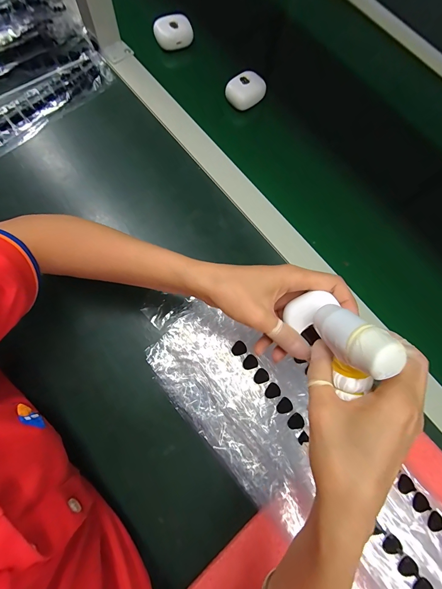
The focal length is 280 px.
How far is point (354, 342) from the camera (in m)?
0.167
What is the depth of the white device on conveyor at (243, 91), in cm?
43.7
